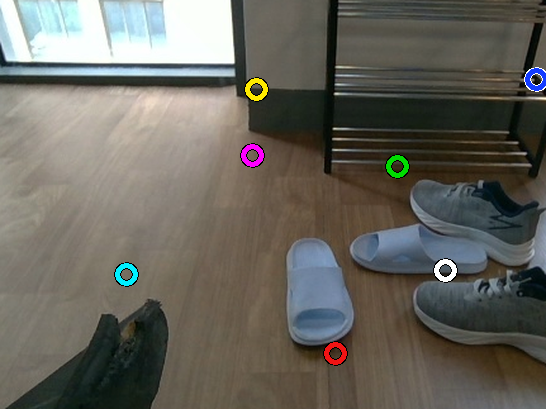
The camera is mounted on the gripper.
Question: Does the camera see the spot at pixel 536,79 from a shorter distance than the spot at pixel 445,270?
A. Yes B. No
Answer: B

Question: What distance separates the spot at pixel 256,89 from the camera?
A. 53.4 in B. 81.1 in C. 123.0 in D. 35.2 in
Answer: A

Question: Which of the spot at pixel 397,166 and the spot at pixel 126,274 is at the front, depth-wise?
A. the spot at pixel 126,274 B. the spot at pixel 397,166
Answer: A

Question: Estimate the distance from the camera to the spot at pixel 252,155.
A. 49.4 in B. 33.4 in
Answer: A

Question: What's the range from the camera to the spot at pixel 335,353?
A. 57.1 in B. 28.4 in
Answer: B

